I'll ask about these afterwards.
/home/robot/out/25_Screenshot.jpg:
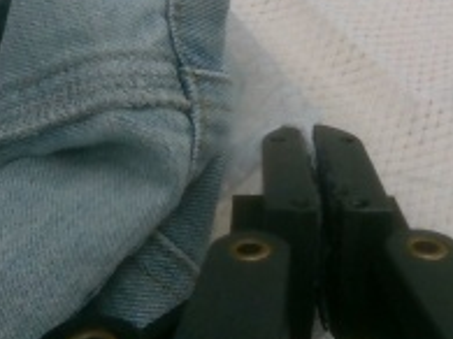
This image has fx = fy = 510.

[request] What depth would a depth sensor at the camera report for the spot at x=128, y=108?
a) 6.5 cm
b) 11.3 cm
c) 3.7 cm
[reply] b) 11.3 cm
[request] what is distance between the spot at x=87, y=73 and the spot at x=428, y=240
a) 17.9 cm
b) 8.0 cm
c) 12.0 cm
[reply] b) 8.0 cm
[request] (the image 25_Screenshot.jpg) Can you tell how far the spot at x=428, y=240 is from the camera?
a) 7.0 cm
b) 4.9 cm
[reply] a) 7.0 cm
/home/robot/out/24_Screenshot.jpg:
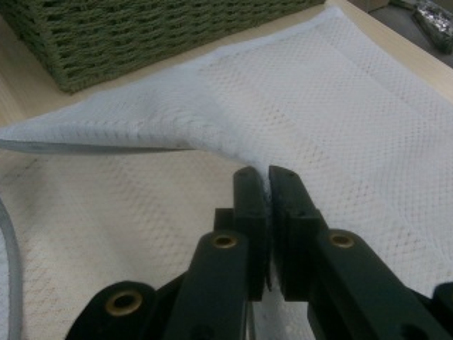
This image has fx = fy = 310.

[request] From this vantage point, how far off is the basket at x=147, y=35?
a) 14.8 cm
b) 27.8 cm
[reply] b) 27.8 cm
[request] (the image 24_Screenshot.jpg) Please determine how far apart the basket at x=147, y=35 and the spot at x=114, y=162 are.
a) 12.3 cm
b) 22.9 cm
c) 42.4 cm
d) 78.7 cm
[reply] a) 12.3 cm
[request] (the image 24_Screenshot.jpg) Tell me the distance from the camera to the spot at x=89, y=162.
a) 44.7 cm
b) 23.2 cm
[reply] b) 23.2 cm
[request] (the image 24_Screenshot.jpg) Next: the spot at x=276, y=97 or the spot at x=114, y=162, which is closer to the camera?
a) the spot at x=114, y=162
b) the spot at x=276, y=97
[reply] a) the spot at x=114, y=162
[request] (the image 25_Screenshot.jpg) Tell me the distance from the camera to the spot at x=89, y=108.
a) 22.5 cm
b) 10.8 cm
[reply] b) 10.8 cm
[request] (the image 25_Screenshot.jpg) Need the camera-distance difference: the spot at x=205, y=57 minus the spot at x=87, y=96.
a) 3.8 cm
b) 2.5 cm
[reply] b) 2.5 cm
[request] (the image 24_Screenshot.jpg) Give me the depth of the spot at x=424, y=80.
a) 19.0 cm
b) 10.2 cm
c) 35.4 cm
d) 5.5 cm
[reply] c) 35.4 cm
